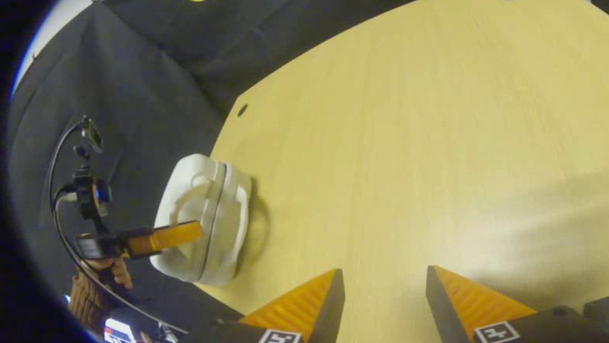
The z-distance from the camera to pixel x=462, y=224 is 19.5 centimeters.
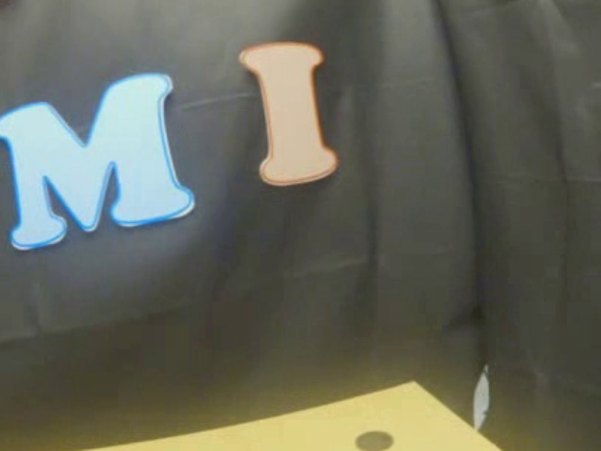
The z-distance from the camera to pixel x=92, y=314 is 80.7 centimeters.
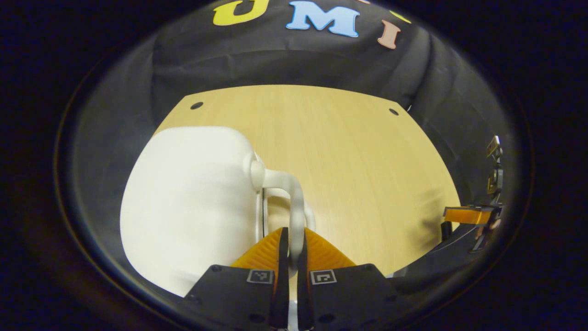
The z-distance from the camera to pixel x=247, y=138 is 36.8 centimeters.
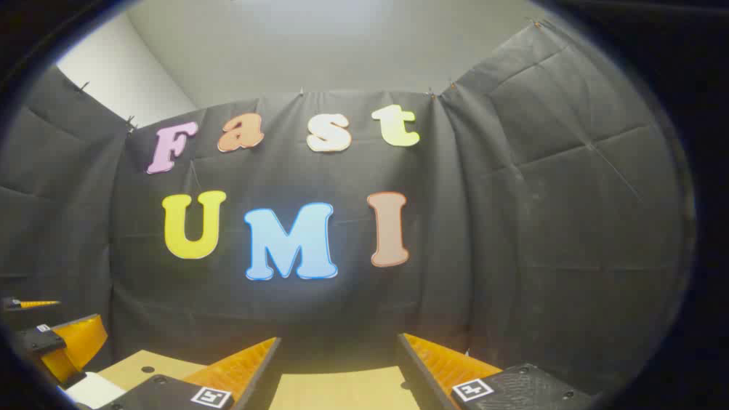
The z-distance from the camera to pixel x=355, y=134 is 118.1 centimeters.
